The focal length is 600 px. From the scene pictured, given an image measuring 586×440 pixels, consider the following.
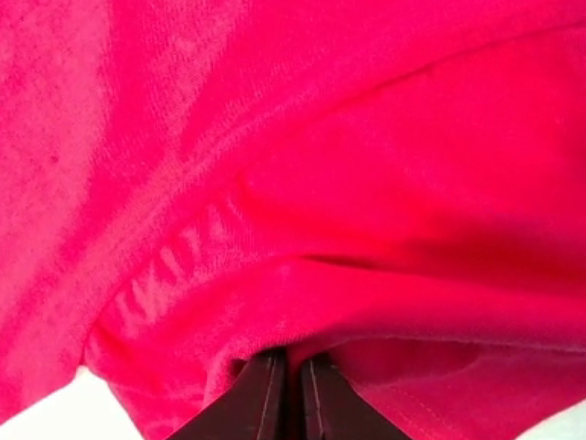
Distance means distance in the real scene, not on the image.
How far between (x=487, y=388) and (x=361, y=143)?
0.232ft

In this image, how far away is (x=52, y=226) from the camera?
0.180 m

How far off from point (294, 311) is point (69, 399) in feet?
0.346

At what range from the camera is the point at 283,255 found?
0.145 metres

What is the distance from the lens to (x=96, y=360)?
0.175 meters

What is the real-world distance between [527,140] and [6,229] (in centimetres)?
15.2

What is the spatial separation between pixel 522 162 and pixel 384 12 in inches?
1.86

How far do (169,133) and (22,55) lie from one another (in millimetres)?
52

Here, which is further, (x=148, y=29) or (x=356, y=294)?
(x=148, y=29)

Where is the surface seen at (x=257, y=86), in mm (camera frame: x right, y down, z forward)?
(-9, -34, 155)

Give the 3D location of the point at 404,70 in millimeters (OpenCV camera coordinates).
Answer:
(26, -35, 144)

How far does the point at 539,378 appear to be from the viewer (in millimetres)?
150

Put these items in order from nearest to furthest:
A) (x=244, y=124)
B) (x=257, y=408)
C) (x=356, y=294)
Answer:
(x=257, y=408) → (x=356, y=294) → (x=244, y=124)

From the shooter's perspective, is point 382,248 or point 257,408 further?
point 382,248

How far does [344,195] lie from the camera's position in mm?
146

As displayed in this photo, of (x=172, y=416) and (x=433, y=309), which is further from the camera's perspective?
(x=172, y=416)

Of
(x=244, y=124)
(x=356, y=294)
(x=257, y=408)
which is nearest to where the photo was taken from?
(x=257, y=408)

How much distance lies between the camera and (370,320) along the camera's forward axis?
134 millimetres

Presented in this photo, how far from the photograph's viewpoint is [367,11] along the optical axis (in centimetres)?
14.5

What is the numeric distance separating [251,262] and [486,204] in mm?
57

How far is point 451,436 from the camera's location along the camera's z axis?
15.6 cm

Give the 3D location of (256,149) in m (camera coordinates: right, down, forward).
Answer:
(-0.009, -0.018, 0.156)

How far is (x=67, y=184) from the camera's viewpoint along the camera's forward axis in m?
0.176
